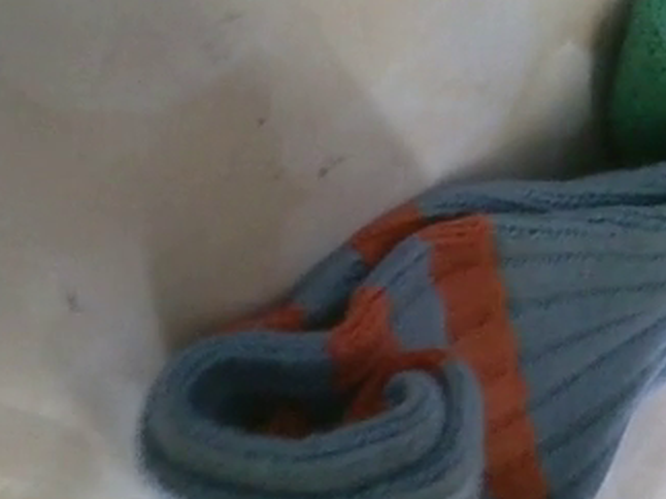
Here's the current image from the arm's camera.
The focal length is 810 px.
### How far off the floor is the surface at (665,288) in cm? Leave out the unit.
1.9

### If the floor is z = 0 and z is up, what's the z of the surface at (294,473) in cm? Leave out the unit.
2.1

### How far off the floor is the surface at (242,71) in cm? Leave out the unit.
0.0

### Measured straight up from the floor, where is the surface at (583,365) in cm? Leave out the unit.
1.7

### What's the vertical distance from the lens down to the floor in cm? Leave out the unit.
6.5

